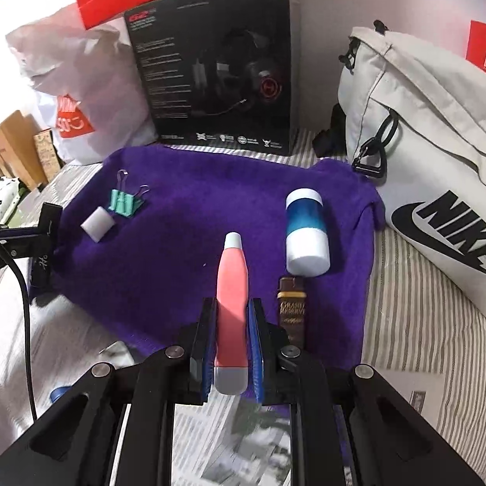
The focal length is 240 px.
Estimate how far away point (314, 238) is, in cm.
17.9
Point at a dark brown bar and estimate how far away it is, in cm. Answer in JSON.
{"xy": [291, 311], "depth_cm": 17.4}
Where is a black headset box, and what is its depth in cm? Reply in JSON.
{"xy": [219, 68], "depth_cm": 22.8}
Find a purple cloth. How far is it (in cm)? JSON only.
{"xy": [188, 197], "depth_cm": 27.1}
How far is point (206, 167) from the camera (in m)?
0.269
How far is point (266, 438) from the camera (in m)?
0.131
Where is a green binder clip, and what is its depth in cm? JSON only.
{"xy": [125, 203], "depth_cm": 26.1}
